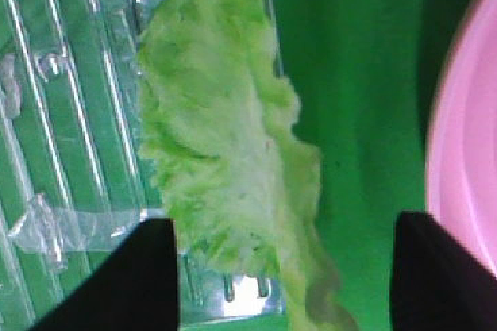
[INFO] end effector to the lettuce axial: 0.07 m
[INFO] required lateral move for the lettuce: Left
